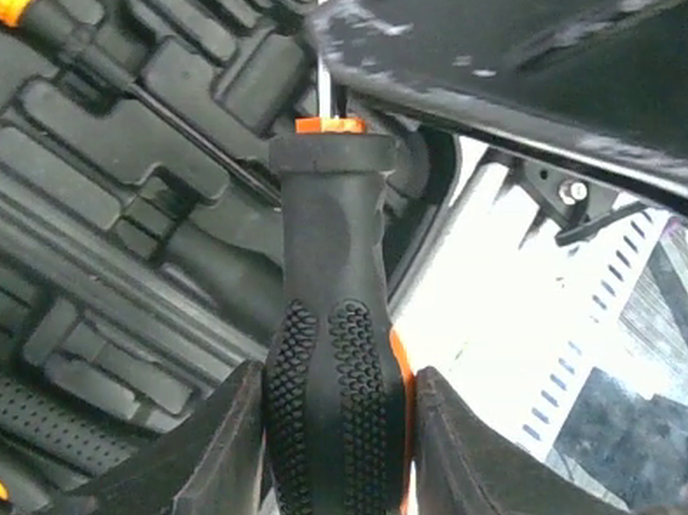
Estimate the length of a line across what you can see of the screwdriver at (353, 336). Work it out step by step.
Real size: about 2.3 cm
Endpoints: (276, 336), (395, 336)
Size in pixels = 395 - 276 = 119 px
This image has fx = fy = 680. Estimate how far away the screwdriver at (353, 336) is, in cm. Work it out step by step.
Depth = focal length * real size / size in pixels = 680 * 2.3 / 119 = 13.1 cm
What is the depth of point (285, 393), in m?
0.127
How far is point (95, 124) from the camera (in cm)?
24.9
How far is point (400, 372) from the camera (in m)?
0.130
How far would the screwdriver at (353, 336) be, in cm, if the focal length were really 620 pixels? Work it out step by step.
Depth = focal length * real size / size in pixels = 620 * 2.3 / 119 = 12.0 cm
